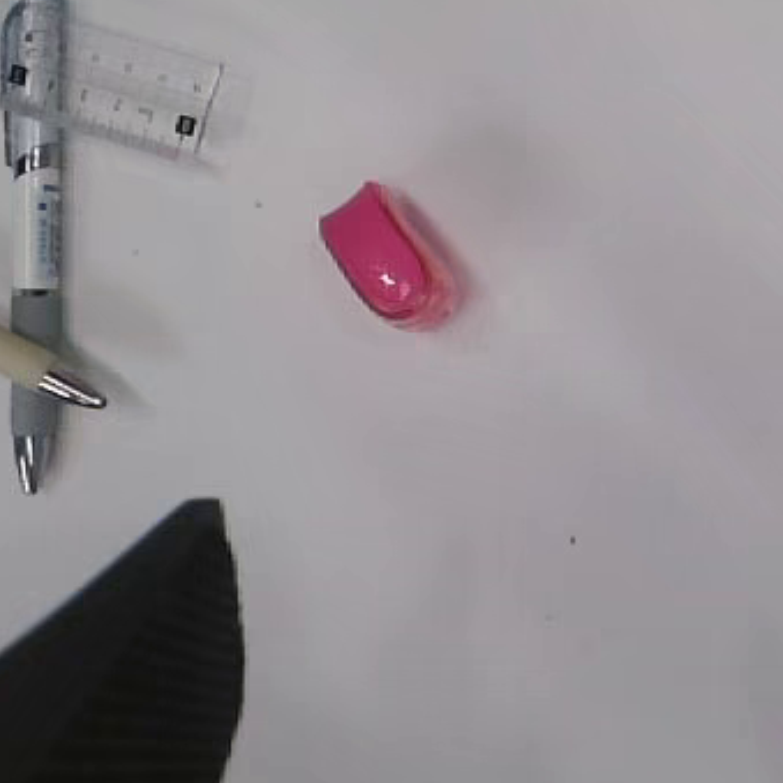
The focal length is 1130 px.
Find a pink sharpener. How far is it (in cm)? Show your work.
Position in the image: (379, 250)
Edges: (349, 201), (435, 323)
Size in the image = √((435 - 349)² + (323 - 201)²) = 149 px
Actual size ≈ 3.8 cm
Depth = focal length · actual size / size in the image = 1130 · 3.8 / 149 = 28.8 cm
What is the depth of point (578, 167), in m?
0.306
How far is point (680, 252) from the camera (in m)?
0.302
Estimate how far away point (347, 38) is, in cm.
31.4
